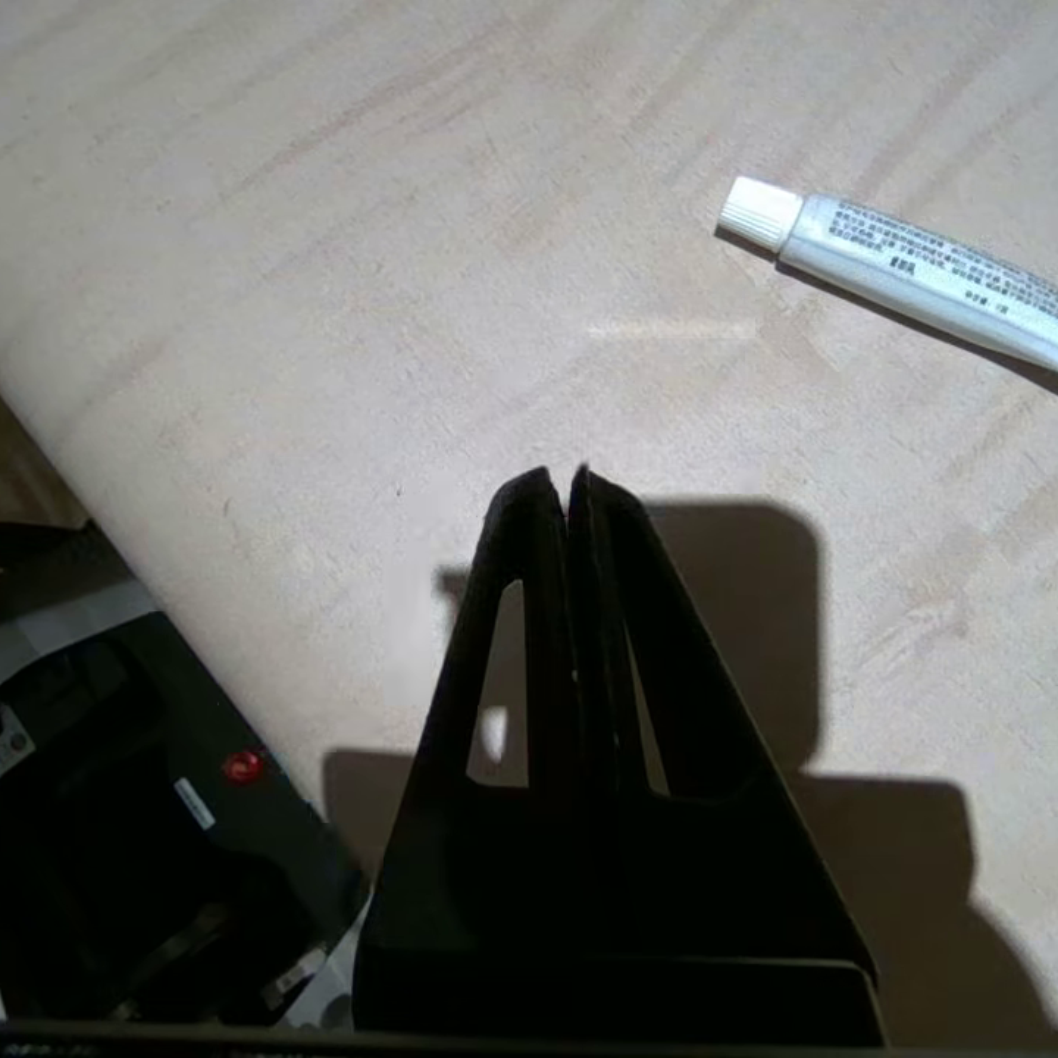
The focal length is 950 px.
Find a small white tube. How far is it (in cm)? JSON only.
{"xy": [892, 262], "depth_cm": 16.3}
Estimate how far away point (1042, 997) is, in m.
0.155
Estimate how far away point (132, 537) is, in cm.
19.8
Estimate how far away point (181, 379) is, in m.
0.190
